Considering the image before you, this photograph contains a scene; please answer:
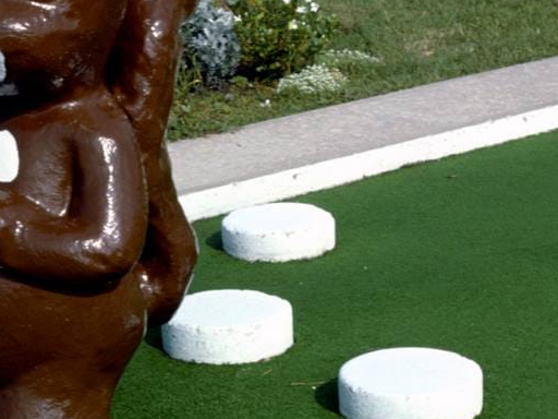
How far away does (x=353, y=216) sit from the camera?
6301 millimetres

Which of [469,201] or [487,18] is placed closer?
[469,201]

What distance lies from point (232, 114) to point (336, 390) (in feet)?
10.8

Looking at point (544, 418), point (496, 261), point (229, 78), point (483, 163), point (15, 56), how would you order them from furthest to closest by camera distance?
point (229, 78), point (483, 163), point (496, 261), point (544, 418), point (15, 56)

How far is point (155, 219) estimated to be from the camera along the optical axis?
14.0 feet

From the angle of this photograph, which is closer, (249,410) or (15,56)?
(15,56)

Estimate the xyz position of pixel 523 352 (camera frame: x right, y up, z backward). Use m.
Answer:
(0.75, -0.44, -5.01)

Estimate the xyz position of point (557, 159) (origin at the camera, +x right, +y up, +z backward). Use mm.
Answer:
(1175, 210, -6870)

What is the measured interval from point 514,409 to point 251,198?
2177 millimetres

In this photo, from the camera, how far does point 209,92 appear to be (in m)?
8.30

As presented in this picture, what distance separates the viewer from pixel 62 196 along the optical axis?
13.0ft

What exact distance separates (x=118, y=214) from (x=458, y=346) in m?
1.60

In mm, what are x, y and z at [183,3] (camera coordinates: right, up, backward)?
(-237, 513, -4134)

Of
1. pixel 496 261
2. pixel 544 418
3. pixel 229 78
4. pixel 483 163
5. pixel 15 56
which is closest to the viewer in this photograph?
pixel 15 56

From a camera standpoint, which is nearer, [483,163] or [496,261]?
[496,261]

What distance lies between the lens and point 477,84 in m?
7.82

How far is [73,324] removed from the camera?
4.00 meters

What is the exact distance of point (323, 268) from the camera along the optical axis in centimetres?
578

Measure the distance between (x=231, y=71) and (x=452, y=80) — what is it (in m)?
1.15

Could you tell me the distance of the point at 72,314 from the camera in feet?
13.1

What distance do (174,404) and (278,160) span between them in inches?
84.5

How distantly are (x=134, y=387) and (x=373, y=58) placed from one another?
4244 mm

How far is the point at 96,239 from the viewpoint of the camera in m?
3.83
